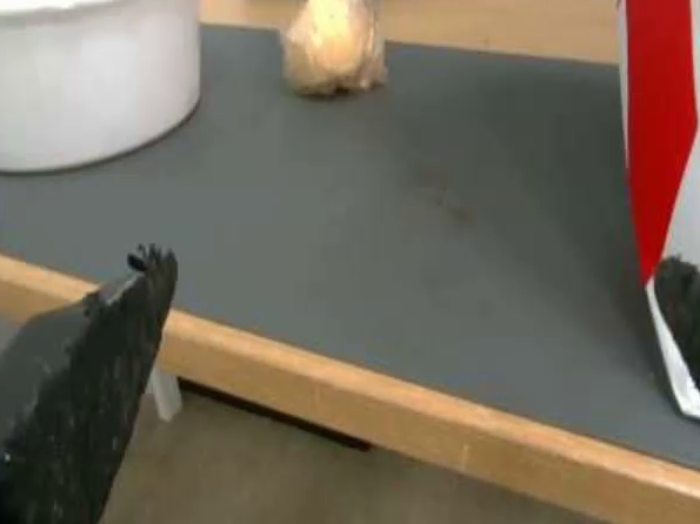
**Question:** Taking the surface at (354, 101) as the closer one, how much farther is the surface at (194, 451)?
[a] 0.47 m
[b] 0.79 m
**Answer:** [b] 0.79 m

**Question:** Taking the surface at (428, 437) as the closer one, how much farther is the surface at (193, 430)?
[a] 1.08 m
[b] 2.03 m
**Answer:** [a] 1.08 m

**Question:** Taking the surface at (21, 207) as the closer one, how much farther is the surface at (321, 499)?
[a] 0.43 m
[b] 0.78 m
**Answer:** [b] 0.78 m

